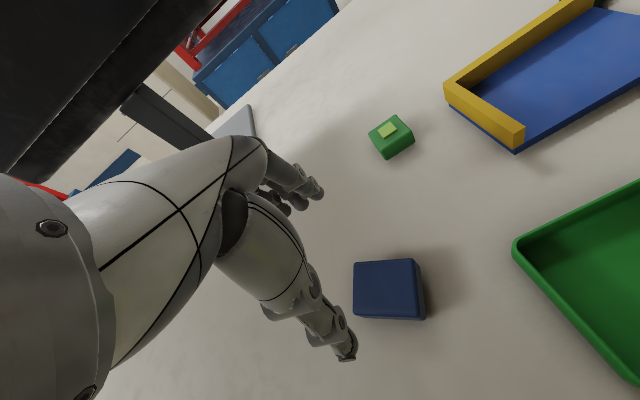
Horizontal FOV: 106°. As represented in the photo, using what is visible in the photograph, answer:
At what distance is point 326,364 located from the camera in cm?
27.2

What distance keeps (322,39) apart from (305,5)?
4.337 feet

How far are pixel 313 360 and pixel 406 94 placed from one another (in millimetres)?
413

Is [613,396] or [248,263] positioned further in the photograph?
[613,396]

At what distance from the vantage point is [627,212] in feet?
0.66

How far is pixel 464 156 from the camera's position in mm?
300

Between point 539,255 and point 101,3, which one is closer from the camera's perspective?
point 539,255

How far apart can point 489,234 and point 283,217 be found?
242mm

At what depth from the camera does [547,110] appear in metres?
0.26

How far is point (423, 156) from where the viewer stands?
0.33 m

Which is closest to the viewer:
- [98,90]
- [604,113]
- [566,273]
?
[566,273]

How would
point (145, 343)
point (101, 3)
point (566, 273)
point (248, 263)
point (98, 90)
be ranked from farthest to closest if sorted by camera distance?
point (98, 90)
point (101, 3)
point (566, 273)
point (248, 263)
point (145, 343)

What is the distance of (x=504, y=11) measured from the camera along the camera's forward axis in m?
0.38

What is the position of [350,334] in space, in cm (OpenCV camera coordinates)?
(1.8, 7.9, 14.2)

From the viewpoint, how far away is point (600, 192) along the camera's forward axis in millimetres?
217

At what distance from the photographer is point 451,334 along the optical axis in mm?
226

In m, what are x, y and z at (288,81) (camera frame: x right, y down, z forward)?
(-0.088, -0.330, 0.674)

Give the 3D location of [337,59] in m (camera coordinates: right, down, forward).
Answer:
(0.042, -0.340, 0.586)

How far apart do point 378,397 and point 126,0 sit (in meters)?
0.62

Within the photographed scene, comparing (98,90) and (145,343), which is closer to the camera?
(145,343)

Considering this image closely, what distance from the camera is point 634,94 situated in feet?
0.78

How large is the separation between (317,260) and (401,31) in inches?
19.32

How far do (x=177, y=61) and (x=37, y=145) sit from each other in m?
3.88
